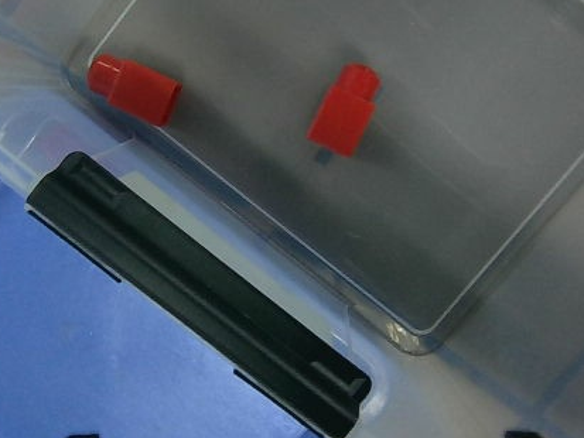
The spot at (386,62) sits 0.448 m from the camera.
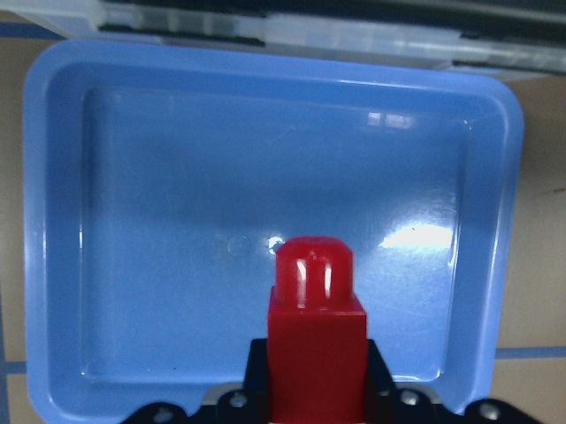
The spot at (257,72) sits 0.239 m from the camera.
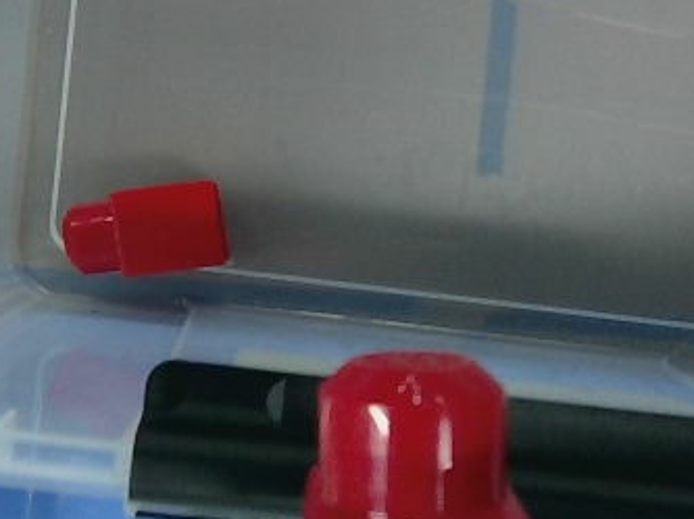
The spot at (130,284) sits 0.372 m from the camera.
